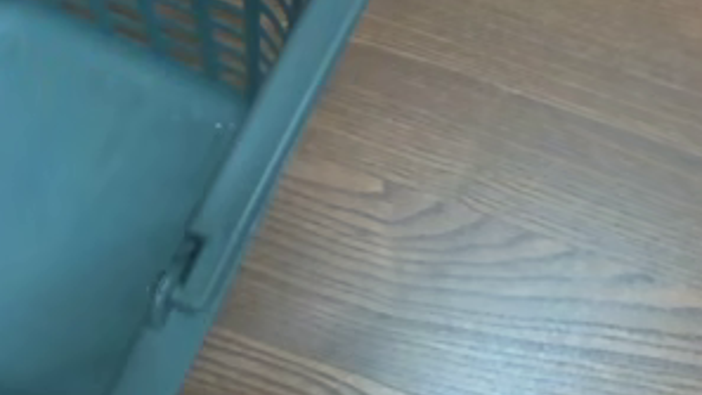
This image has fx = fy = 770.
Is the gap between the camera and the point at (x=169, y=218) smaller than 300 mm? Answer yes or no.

no

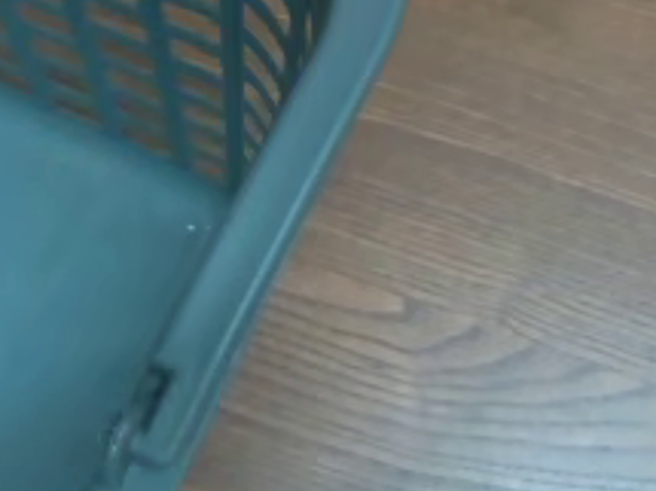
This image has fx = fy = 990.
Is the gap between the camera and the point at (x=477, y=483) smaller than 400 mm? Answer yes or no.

no

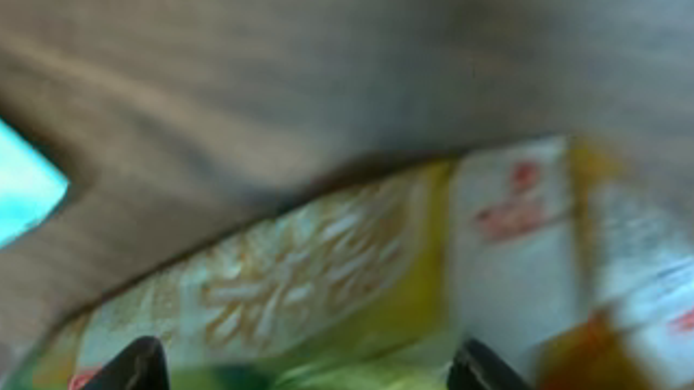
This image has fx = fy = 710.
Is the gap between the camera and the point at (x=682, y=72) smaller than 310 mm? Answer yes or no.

yes

